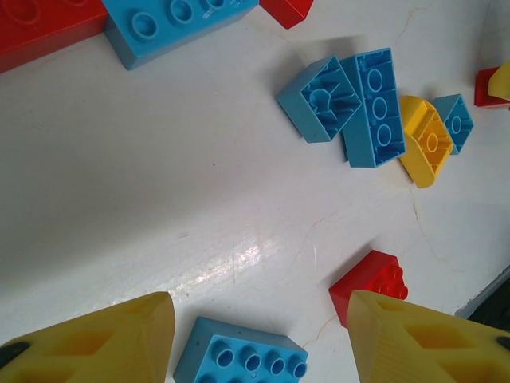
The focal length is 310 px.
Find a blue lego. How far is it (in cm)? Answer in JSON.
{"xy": [239, 357], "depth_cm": 14.8}
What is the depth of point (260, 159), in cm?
16.7
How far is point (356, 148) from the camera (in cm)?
18.6
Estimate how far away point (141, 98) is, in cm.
13.4
